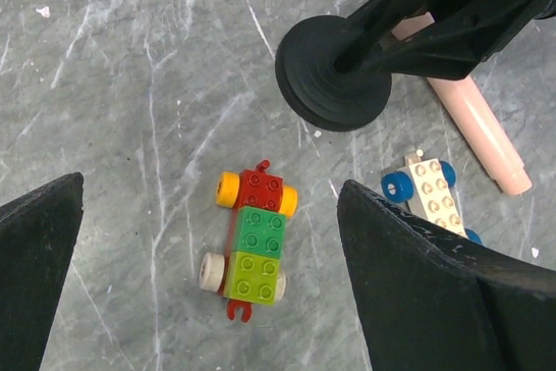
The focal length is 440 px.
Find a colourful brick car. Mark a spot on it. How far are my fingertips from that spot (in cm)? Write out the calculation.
Where the fingertips would meet: at (208, 187), depth ≈ 14.9 cm
Colourful brick car: at (241, 274), depth ≈ 30.0 cm
Ahead = object depth − fingertip depth = 30.0 − 14.9 = 15.1 cm
Right of the fingertips ≈ 1.6 cm
Down from the fingertips ≈ 7.7 cm
Total distance = √(ahead² + right² + down²) = √(15.1² + 1.6² + 7.7²) = 17.0 cm
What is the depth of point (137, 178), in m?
0.349
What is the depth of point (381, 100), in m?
0.412
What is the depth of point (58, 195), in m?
0.128
